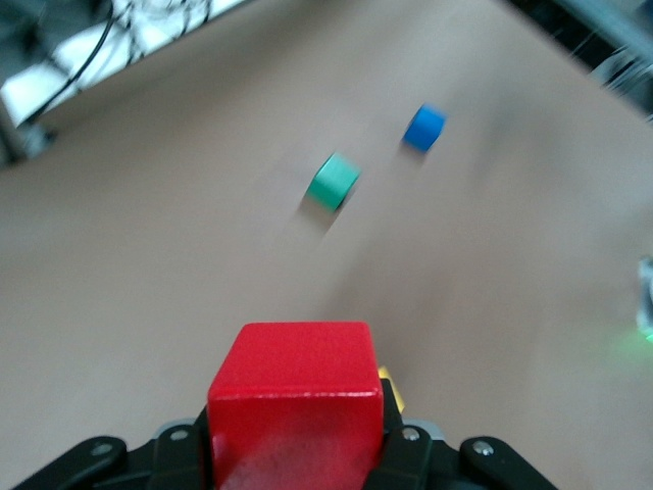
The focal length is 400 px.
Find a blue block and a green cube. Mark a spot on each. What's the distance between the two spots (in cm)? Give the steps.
Blue block: at (427, 125), depth ~ 71.0 cm
Green cube: at (334, 179), depth ~ 55.5 cm
Gap in the image plane ~ 21.1 cm
Depth gap = 71.0 - 55.5 = 15.5 cm
Straight-line distance = sqrt(gap in the image plane**2 + depth gap**2) = sqrt(21.1**2 + 15.5**2) = 26.2 cm
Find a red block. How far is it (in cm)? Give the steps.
Pixel: (296, 395)
Edges: (207, 406), (382, 406)
Size in the image = 382 - 207 = 175 px
Real size ~ 4.9 cm
Distance from the camera = focal length * real size / size in the image = 400 * 4.9 / 175 = 11.2 cm
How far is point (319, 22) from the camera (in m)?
0.797
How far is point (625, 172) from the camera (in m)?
0.983
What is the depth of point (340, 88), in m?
0.726
